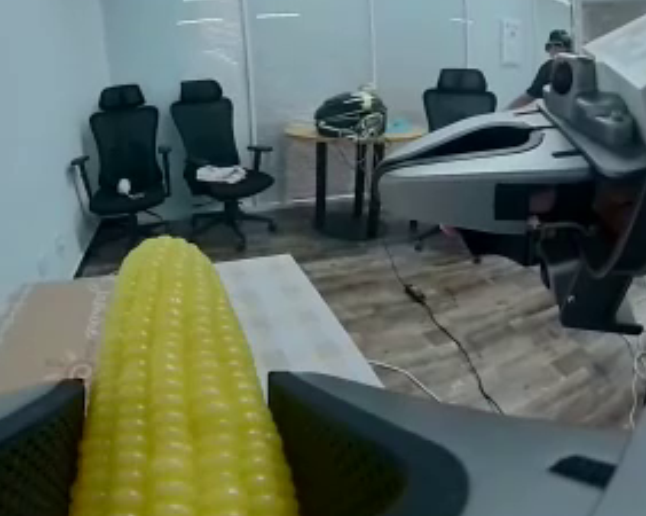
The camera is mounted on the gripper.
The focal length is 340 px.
Input: What's the range from the camera to the surface at <113, 168>? Report lengths in m. Just the number.
Output: 2.02
Input: Give me the range from the camera to the surface at <392, 278>. Report lengths in m. Just the number.
Output: 2.16
Input: Which is at less depth: the surface at <166, 40> or the surface at <35, 154>?
Output: surface at <35, 154>
Input: How much distance separates the camera from the surface at <72, 244>? Report lengths in m. Just the number.
Output: 1.66
Input: Report the depth value at the surface at <95, 225>. Report lengths in m. Just the number.
Output: 2.22
